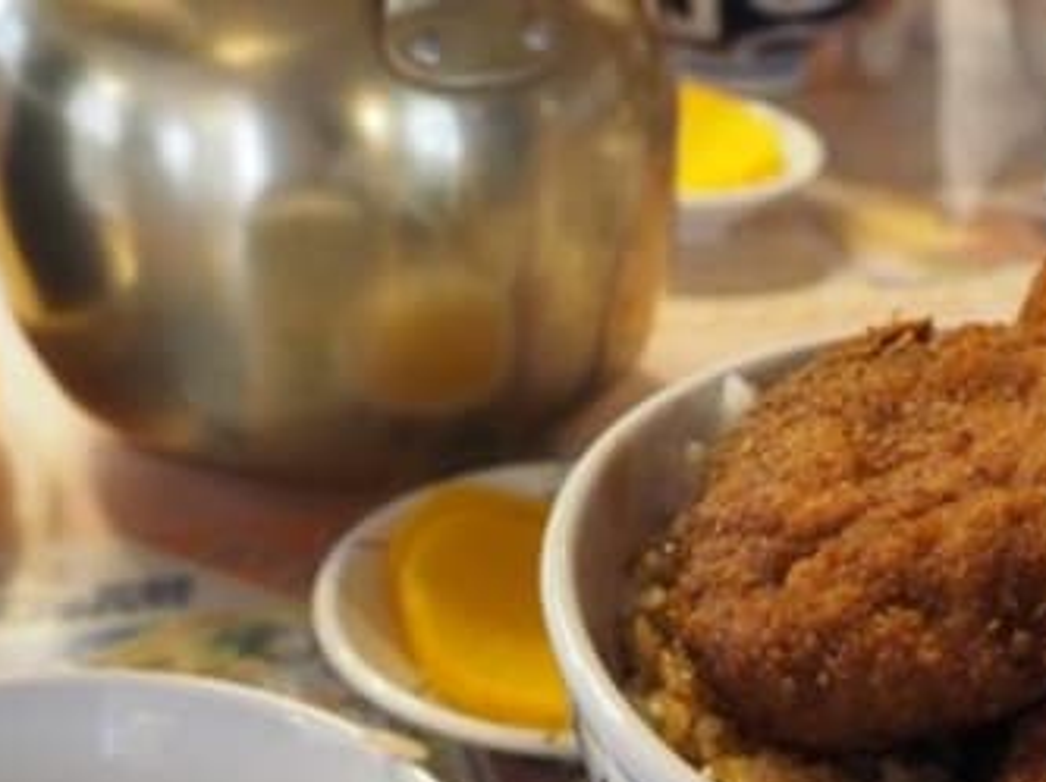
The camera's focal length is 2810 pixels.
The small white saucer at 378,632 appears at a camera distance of 51.3 centimeters.
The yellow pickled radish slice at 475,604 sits 51.9 centimeters from the camera.
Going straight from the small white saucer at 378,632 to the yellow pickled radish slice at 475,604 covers 1.9 centimeters.
